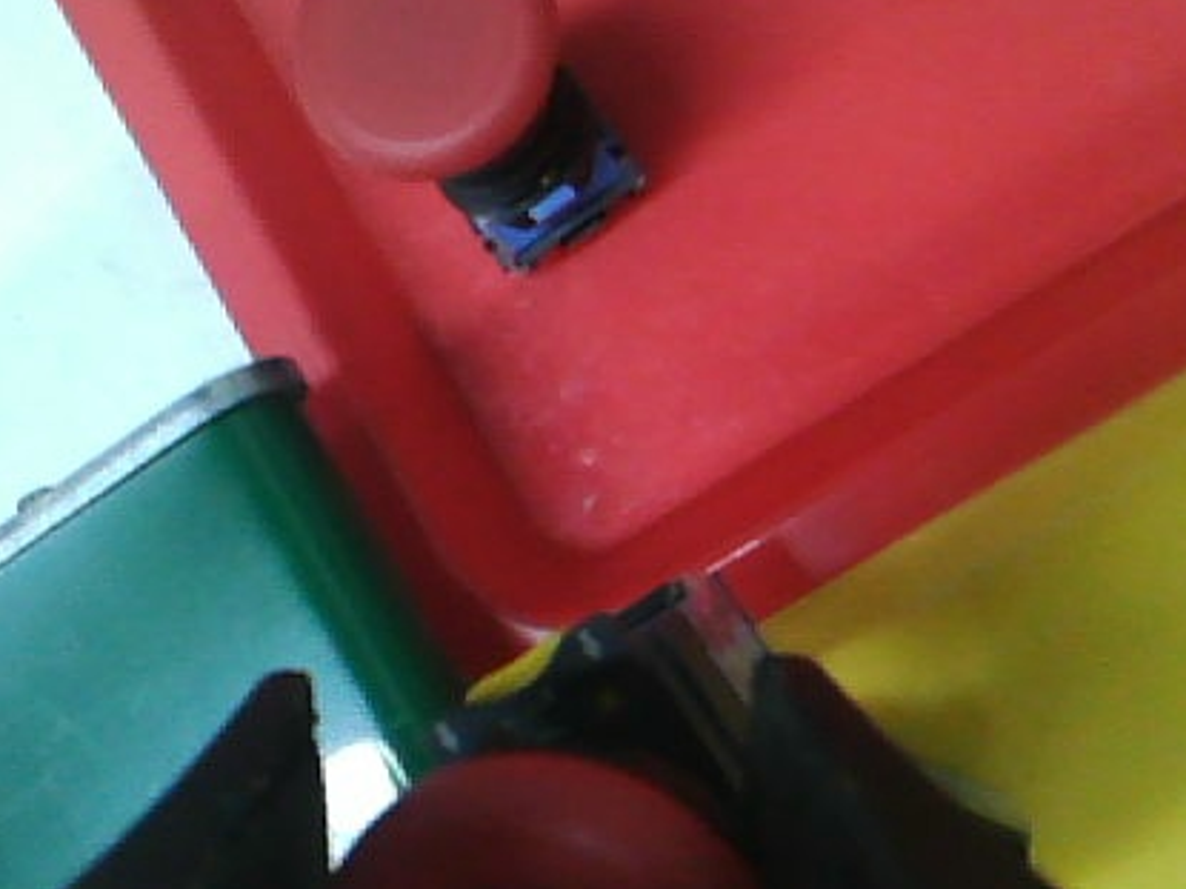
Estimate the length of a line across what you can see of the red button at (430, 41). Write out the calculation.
Real size: about 3.7 cm
Endpoints: (299, 31), (555, 52)
Size in the image = sqrt((555 - 299)^2 + (52 - 31)^2) = 257 px
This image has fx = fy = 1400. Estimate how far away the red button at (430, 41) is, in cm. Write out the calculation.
Depth = focal length * real size / size in the image = 1400 * 3.7 / 257 = 20.2 cm
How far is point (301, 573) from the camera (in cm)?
20.4
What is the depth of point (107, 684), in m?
0.207
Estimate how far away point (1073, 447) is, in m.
0.217
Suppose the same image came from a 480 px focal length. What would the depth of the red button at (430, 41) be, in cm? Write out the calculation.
Depth = focal length * real size / size in the image = 480 * 3.7 / 257 = 6.9 cm
